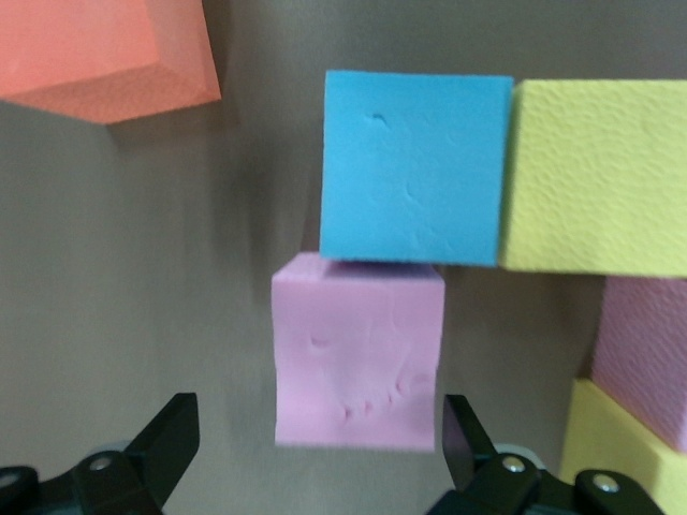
will need to grip the light blue block at [415, 142], how wide is it
(in mm) No need to be exact. 56
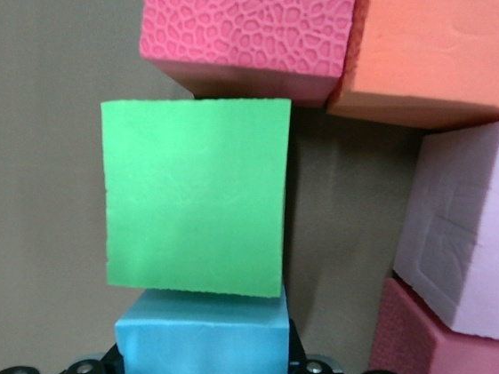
will need to grip the green cube, how wide is it
(in mm) No need to be exact. 57
